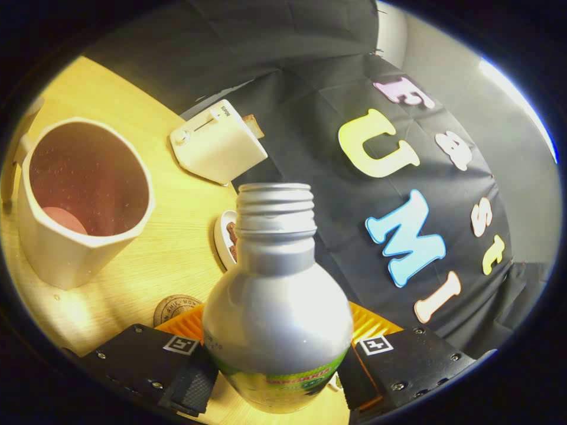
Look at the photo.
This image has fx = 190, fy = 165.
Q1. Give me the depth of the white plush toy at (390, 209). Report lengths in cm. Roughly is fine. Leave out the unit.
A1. No white plush toy in view

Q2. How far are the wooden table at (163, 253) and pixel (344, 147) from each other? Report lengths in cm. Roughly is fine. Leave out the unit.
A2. 71

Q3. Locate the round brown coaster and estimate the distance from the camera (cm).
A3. (175, 307), 14cm

